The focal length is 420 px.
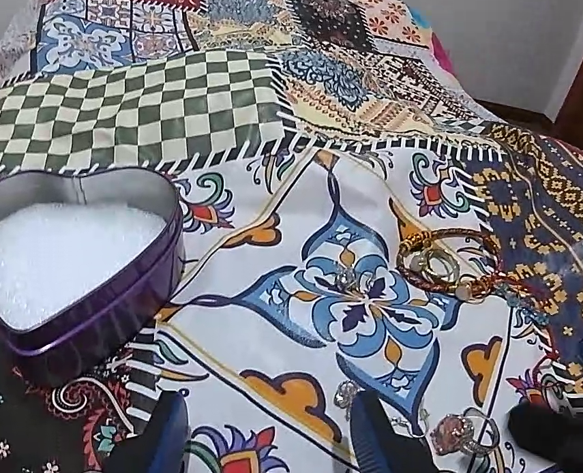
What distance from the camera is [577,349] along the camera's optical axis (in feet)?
0.625

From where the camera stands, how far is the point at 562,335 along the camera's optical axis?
201mm

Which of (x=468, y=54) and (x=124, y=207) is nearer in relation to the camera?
(x=124, y=207)

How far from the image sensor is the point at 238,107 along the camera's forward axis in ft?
0.818

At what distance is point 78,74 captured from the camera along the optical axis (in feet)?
0.910

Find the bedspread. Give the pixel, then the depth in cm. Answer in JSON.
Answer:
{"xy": [241, 83], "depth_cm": 26.4}

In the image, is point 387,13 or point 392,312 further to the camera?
point 387,13

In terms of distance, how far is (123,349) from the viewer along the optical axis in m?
0.148

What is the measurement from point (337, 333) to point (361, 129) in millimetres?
155

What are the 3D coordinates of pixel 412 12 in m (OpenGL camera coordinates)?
(0.248, 0.467, -0.751)

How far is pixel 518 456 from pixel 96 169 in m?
0.262

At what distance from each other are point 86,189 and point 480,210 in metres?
0.227

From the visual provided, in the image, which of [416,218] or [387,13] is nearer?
[416,218]

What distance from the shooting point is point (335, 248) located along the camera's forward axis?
0.701ft

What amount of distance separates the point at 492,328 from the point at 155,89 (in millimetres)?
251

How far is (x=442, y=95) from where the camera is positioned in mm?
614

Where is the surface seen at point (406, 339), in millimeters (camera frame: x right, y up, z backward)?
(50, -43, -172)

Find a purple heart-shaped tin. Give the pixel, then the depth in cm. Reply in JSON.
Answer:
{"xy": [78, 274], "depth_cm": 14.7}

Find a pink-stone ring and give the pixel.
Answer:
(456, 434)

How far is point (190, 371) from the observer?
14.3 centimetres
